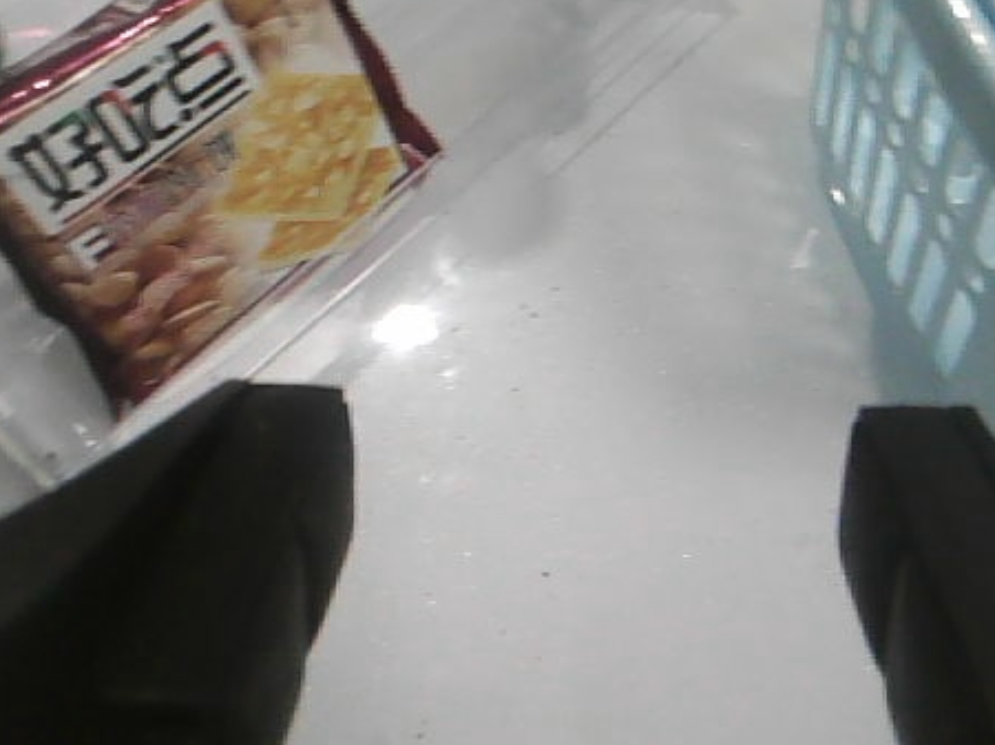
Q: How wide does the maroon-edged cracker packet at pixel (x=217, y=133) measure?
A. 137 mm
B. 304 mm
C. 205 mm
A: A
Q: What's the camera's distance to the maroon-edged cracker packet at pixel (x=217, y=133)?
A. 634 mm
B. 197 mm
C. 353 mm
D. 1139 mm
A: C
